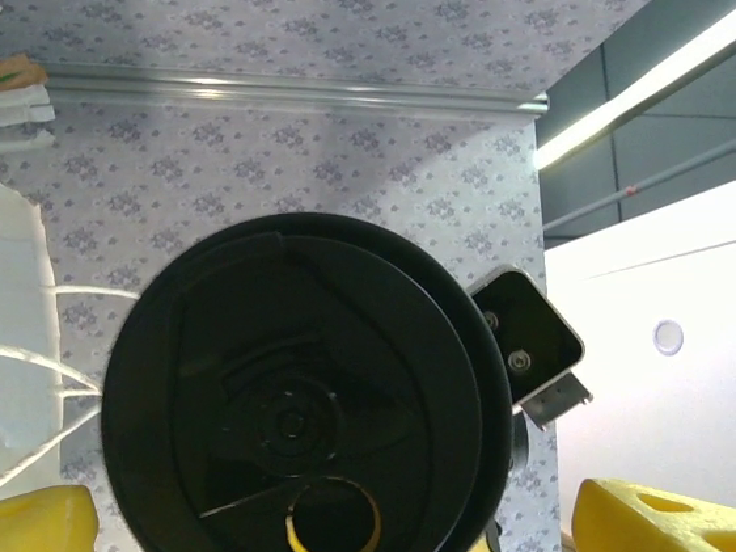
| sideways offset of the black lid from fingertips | Left: 0.6 cm |
